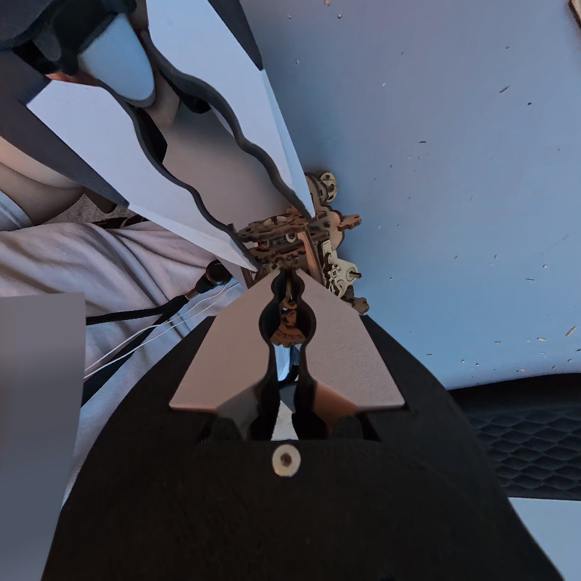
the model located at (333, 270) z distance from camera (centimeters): 15.4
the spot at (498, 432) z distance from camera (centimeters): 19.9
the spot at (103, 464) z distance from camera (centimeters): 5.3
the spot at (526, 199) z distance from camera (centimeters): 13.9
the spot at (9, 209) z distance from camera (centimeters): 26.5
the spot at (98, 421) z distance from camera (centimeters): 21.8
